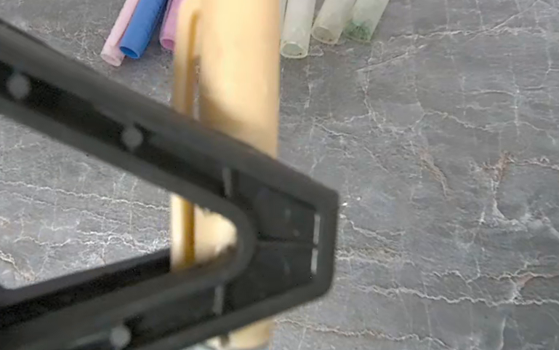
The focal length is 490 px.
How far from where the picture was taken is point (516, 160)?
0.23 metres

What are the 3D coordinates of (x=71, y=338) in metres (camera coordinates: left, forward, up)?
(0.030, 0.068, -0.022)

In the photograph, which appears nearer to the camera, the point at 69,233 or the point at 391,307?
the point at 391,307

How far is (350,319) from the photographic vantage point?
22.4cm

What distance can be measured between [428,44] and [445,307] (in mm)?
120

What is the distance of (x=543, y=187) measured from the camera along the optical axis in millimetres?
228

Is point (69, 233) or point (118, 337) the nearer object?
point (118, 337)

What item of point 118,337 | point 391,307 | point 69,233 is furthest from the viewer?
point 69,233

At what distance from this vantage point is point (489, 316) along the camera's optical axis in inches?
8.52

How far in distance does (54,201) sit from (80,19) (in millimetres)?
115

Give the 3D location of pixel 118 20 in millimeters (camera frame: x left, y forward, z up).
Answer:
(96, 283, 86)

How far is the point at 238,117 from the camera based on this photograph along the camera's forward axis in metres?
0.08

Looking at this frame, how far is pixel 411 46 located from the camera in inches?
10.22

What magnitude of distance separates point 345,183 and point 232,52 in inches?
6.50

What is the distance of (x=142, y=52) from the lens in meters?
0.28

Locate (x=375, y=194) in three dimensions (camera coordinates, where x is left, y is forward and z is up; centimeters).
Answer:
(-4.4, 23.9, -0.8)

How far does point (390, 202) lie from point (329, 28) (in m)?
0.09

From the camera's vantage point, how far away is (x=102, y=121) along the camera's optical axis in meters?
0.07

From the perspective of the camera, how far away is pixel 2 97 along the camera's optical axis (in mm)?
60

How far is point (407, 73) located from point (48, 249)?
0.21 metres

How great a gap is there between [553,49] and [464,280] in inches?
4.43

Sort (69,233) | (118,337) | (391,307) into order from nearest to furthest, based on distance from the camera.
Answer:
(118,337) < (391,307) < (69,233)
